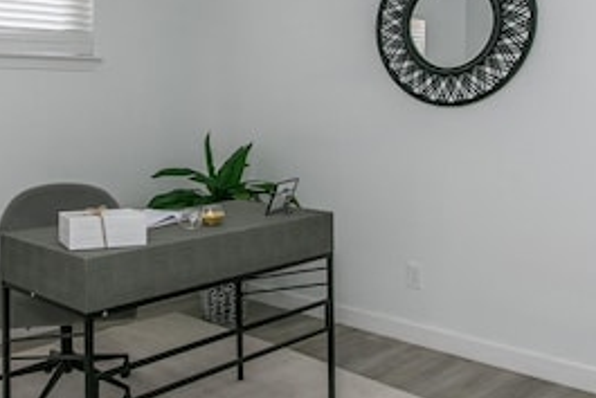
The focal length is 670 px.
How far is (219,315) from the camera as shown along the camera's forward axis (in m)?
3.96

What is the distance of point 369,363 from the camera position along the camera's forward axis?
3.47 m

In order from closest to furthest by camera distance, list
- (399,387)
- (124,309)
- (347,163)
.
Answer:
1. (124,309)
2. (399,387)
3. (347,163)

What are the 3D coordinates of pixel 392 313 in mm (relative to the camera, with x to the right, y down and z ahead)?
(477, 593, 3854)

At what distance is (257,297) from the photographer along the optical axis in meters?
4.43

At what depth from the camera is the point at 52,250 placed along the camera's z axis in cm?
197

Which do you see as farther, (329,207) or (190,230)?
(329,207)

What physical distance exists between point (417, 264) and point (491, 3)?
1376mm

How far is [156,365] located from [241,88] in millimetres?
1888

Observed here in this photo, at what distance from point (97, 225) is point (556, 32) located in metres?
2.25

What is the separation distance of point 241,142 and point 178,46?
2.53 feet

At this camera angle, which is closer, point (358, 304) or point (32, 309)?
point (32, 309)

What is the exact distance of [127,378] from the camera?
3.15 meters

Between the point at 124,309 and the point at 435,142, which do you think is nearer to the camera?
the point at 124,309

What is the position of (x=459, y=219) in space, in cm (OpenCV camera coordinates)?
(78, 8, 355)

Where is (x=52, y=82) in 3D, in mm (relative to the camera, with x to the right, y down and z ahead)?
(-1399, -662, 3597)

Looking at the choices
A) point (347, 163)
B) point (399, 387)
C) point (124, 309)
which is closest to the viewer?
point (124, 309)

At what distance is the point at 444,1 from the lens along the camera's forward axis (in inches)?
134

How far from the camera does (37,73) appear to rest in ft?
11.5

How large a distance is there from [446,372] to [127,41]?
8.29 feet

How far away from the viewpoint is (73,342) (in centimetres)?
316

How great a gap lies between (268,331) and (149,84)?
5.48 ft

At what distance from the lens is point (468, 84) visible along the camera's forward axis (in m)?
3.38
